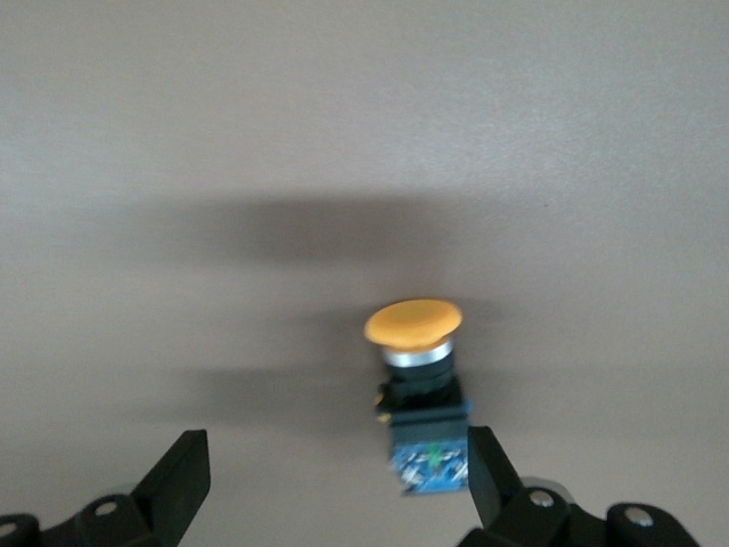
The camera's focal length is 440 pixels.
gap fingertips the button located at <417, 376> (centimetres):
4.1
